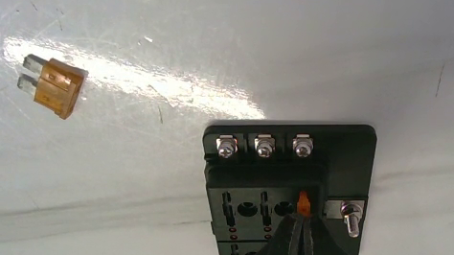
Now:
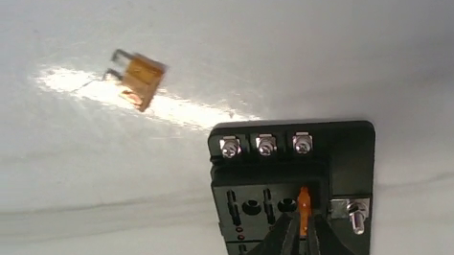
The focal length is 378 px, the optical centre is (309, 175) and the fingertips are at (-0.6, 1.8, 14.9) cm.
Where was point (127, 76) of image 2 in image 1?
[42, 82]
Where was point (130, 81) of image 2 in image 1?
[46, 87]
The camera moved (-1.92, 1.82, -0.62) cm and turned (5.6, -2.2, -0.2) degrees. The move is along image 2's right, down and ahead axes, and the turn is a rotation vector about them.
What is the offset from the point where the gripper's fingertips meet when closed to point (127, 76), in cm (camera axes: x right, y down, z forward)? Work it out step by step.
In image 1: (42, 82)
Lens distortion: small
Corrected for the turn = (42, 82) rotated by (-5.6, 2.2, 0.2) degrees = (68, 121)
Disparity in x = 68 - 127 = -59 px
Pixels from centre = 68 - 309 = -241 px
Depth = (focal length * move right - pixels from centre * move ahead) / disparity = (378 * (-1.92) - (-241) * (-0.62)) / (-59) = (-725.76 - 149.42) / (-59) = -875.18 / (-59) = 14.8 cm
Right of the camera = (x - centre x) * depth / focal length = (127 - 309) * 14.8 / 378 = -7.1 cm
Down from the camera = (y - centre y) * depth / focal length = (76 - 175) * 14.8 / 378 = -3.9 cm
Offset = (right, down, depth) - fingertips = (-7.1, -3.9, 14.8) - (-0.6, 1.8, 14.9) = (-6.5, -5.7, -0.1) cm
If I closed now, would that point be between the fingertips? no
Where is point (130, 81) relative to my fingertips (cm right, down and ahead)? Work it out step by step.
In image 1: (46, 87)
Lens distortion: small
Corrected for the turn = (46, 87) rotated by (-5.6, 2.2, 0.2) degrees = (72, 126)
Disparity in x = 72 - 130 = -58 px
Pixels from centre = 72 - 309 = -237 px
Depth = (focal length * move right - pixels from centre * move ahead) / disparity = (378 * (-1.92) - (-237) * (-0.62)) / (-58) = (-725.76 - 146.94) / (-58) = -872.7 / (-58) = 15.0 cm
Right of the camera = (x - centre x) * depth / focal length = (130 - 309) * 15.0 / 378 = -7.1 cm
Down from the camera = (y - centre y) * depth / focal length = (81 - 175) * 15.0 / 378 = -3.7 cm
Offset = (right, down, depth) - fingertips = (-7.1, -3.7, 15.0) - (-0.6, 1.8, 14.9) = (-6.5, -5.5, 0.1) cm
If I closed now, would that point be between the fingertips? no
